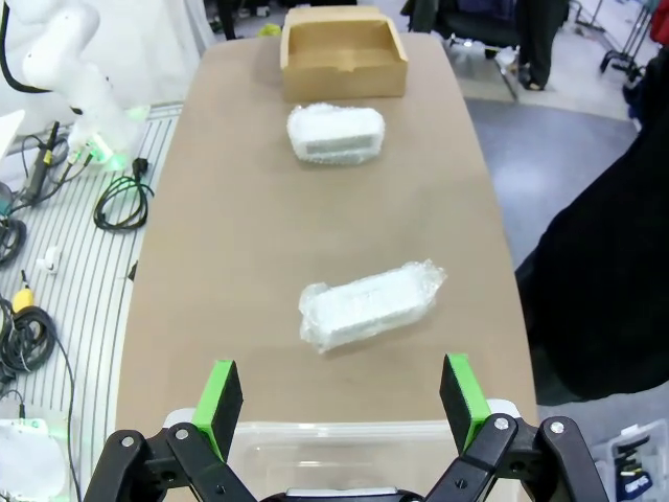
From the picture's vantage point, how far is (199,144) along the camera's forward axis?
682mm

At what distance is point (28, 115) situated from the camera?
5.434 feet

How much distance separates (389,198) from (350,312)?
9.54 inches

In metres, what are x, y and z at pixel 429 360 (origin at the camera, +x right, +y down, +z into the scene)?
(0.127, 0.136, 0.492)

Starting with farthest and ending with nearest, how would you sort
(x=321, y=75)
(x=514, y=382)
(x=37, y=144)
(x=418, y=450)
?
(x=37, y=144) > (x=321, y=75) > (x=514, y=382) > (x=418, y=450)

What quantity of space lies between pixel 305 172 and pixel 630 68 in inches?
139.82

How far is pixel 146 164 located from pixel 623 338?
3.360 ft

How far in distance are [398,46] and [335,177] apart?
1.025 ft

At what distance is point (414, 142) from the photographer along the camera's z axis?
66.7cm

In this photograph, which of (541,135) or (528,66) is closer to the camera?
(541,135)

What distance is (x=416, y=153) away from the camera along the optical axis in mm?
656

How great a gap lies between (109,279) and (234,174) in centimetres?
35.8

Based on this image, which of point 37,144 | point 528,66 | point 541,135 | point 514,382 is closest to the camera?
point 514,382

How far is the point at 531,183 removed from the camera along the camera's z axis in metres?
1.746

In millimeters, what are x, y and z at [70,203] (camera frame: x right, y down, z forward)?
(-670, -141, 800)

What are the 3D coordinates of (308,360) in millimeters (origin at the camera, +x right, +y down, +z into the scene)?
(-34, 135, 497)

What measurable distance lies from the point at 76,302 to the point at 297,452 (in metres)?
0.575

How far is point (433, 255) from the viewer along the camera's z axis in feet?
1.848

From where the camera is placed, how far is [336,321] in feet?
1.450

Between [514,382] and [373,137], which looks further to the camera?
[373,137]

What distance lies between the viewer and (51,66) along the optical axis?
548mm

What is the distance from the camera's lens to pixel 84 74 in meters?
0.645

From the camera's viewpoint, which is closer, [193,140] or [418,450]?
[418,450]
